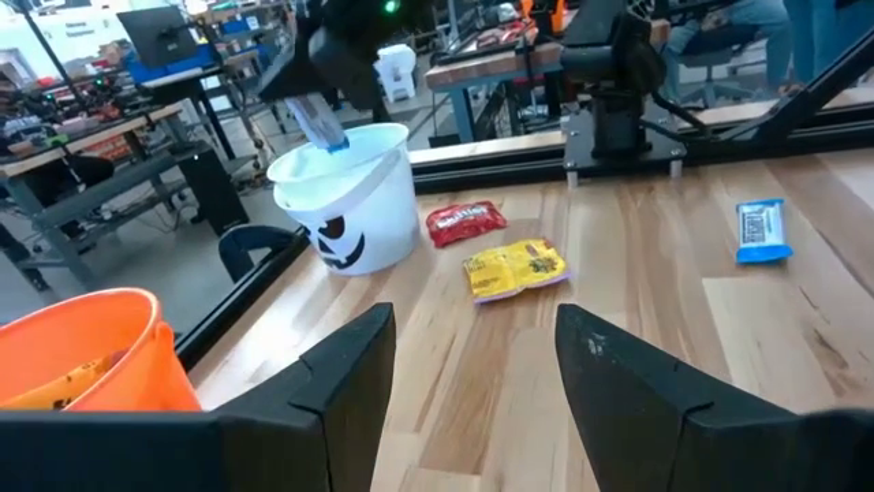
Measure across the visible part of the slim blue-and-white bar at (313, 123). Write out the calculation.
Actual size ≈ 3.3 cm
Edges: (303, 130), (332, 112)
Size in the image = √((332 - 303)² + (130 - 112)²) = 34 px
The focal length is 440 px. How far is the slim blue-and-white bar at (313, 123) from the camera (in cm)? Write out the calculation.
Distance from the camera = focal length × actual size / size in the image = 440 × 3.3 / 34 = 42.7 cm
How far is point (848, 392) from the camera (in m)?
0.227
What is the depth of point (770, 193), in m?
0.399
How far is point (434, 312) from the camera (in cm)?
37.0
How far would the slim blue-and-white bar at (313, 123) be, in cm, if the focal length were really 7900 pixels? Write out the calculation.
Distance from the camera = focal length × actual size / size in the image = 7900 × 3.3 / 34 = 766.8 cm
